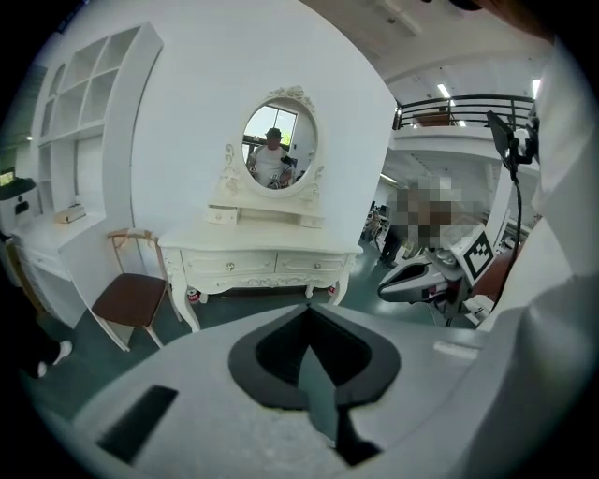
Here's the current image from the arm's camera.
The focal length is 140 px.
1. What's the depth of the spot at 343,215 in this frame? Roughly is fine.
1.21 m
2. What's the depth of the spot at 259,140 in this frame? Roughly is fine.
0.77 m
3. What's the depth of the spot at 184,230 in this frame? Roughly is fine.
0.52 m
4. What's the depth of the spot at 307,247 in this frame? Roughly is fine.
0.69 m
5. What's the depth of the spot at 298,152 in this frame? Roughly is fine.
0.87 m
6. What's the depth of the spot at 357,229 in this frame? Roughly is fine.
1.36 m
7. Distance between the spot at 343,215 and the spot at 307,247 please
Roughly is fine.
0.68 m
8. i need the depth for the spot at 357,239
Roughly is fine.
1.42 m
